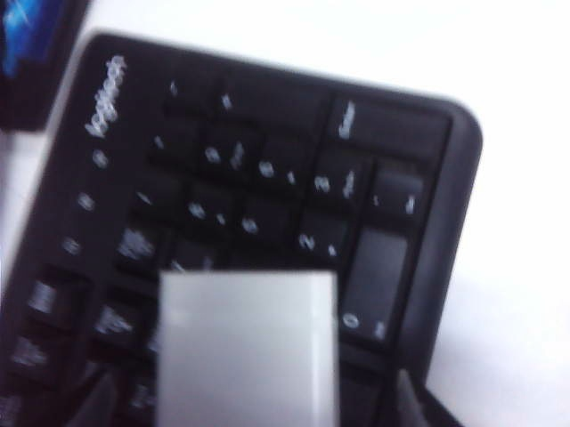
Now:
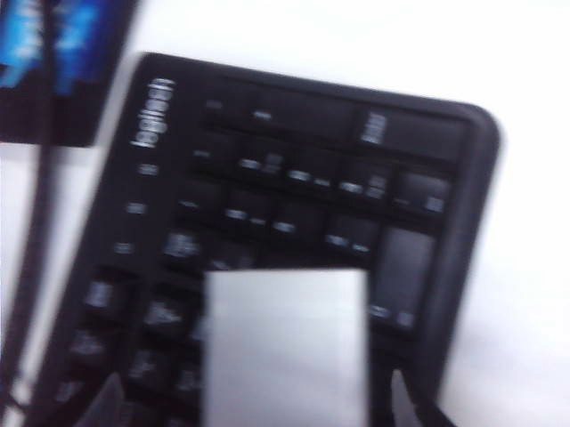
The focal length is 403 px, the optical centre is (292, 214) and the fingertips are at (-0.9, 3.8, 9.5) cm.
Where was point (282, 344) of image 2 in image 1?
[241, 355]
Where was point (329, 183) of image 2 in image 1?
[299, 179]
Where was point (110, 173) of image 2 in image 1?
[56, 164]
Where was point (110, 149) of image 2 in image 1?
[56, 137]
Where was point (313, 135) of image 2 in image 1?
[283, 127]
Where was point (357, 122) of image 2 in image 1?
[330, 114]
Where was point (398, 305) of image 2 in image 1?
[372, 315]
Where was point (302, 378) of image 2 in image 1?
[263, 395]
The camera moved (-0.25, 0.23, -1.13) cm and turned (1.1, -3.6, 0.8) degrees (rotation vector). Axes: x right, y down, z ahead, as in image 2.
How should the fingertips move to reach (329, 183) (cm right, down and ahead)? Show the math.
Match in image 1: (299, 179)
Lens distortion: small
With the camera's turn undone = (299, 179) rotated by (-1.1, 3.6, -0.8) degrees = (324, 186)
Disparity in x = 324 - 329 = -5 px, too small to triangulate
Depth ~ 14.0 cm
Right of the camera = (x - centre x) * depth / focal length = (329 - 292) * 14.0 / 403 = 1.3 cm
Down from the camera = (y - centre y) * depth / focal length = (183 - 214) * 14.0 / 403 = -1.1 cm
From the fingertips = (right, down, depth) - fingertips = (1.3, -1.1, 14.0) - (-0.9, 3.8, 9.5) = (2.2, -4.9, 4.5) cm
Between the fingers? no
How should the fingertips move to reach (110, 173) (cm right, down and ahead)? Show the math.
Match in image 1: (56, 164)
Lens distortion: small
With the camera's turn undone = (56, 164) rotated by (-1.1, 3.6, -0.8) degrees = (89, 176)
Disparity in x = 89 - 110 = -21 px
Pixels from centre = 89 - 292 = -203 px
Depth = (focal length * move right - pixels from centre * move ahead) / disparity = (403 * (-0.25) - (-203) * (-1.13)) / (-21) = (-100.75 - 229.39) / (-21) = -330.14 / (-21) = 15.7 cm
Right of the camera = (x - centre x) * depth / focal length = (110 - 292) * 15.7 / 403 = -7.1 cm
Down from the camera = (y - centre y) * depth / focal length = (173 - 214) * 15.7 / 403 = -1.6 cm
From the fingertips = (right, down, depth) - fingertips = (-7.1, -1.6, 15.7) - (-0.9, 3.8, 9.5) = (-6.2, -5.4, 6.2) cm
Between the fingers? no
